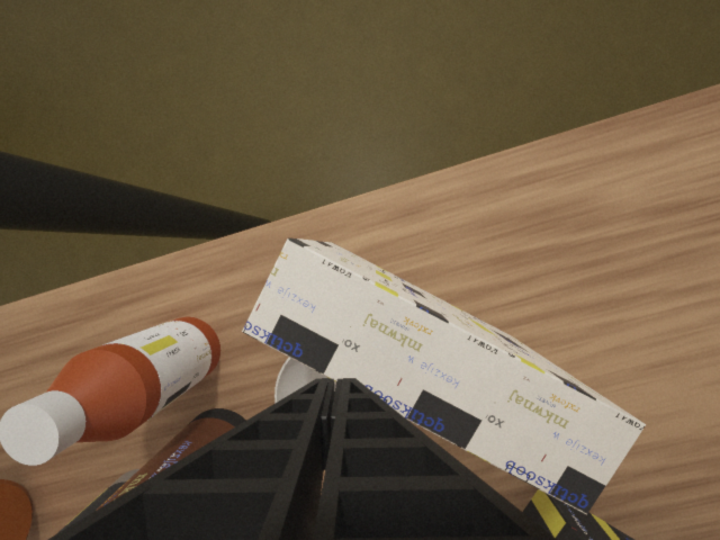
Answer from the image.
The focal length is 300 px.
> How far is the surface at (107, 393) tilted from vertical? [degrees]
32°
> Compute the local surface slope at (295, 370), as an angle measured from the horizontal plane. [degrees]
47°
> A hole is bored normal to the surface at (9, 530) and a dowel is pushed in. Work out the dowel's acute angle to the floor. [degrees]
0°
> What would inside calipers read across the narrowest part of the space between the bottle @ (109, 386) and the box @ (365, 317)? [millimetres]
89 millimeters
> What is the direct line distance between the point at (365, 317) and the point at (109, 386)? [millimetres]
151 millimeters
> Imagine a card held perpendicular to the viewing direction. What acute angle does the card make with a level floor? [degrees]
5°
